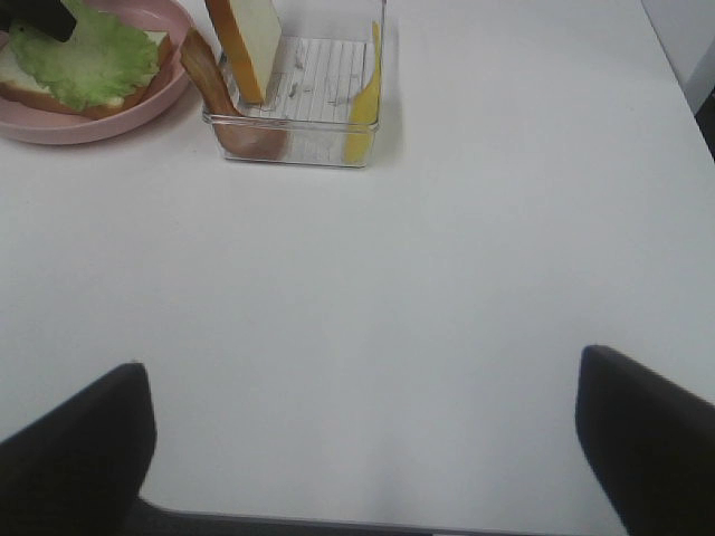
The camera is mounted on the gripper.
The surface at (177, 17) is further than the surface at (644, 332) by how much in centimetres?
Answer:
15.8
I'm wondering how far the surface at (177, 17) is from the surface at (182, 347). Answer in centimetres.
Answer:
33.5
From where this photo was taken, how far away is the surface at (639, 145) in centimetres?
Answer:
47.5
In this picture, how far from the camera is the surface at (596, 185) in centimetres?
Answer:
44.7
